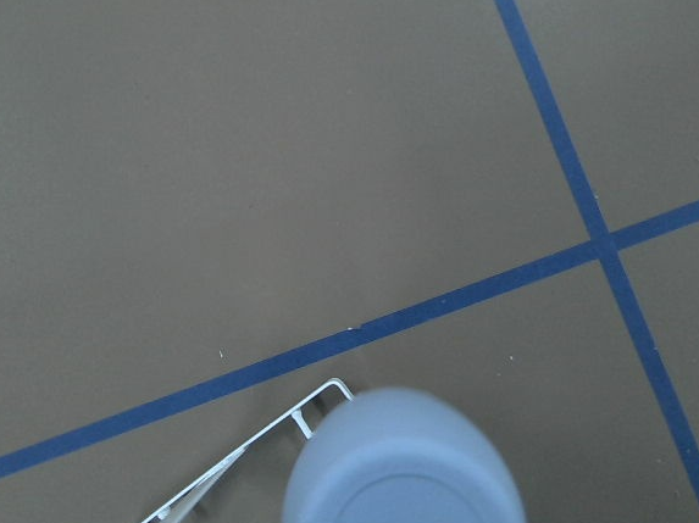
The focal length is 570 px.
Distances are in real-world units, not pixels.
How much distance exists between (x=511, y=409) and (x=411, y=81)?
17.9 cm

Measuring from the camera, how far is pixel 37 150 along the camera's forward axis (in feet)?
1.003

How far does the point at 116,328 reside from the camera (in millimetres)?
296

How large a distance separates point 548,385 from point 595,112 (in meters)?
0.145

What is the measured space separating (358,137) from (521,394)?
158 millimetres

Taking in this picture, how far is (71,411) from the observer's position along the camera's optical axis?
0.959 ft

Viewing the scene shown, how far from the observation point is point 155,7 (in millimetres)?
311

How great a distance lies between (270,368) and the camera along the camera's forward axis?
291 millimetres

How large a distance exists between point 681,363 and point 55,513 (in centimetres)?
32.6

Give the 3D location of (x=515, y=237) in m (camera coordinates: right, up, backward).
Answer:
(0.086, 0.013, -0.293)

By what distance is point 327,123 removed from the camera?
30.2 cm

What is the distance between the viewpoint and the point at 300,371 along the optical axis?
0.290 metres

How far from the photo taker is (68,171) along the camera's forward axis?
0.304 meters

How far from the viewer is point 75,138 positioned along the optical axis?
30.6 centimetres

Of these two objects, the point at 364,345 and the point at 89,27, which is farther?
the point at 89,27

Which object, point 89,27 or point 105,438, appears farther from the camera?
point 89,27

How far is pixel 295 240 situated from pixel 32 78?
17.0 centimetres

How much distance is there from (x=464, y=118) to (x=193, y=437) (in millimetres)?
217

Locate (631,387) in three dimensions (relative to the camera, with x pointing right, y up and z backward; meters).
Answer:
(0.142, -0.063, -0.284)

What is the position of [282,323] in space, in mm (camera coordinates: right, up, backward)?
(-35, -32, -293)
